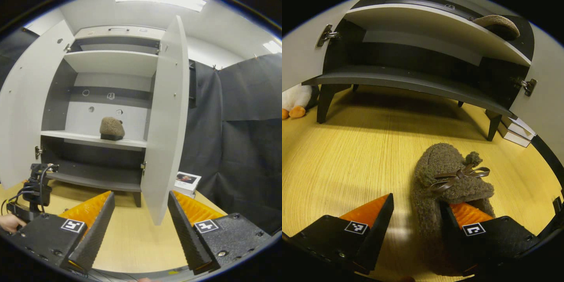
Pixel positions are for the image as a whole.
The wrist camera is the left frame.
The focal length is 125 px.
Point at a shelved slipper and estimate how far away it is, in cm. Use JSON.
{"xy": [112, 129], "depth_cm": 40.0}
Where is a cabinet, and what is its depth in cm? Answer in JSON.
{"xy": [108, 62], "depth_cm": 50.5}
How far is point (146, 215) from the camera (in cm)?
42.0
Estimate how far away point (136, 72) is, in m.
0.616
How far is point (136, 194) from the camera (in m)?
0.485
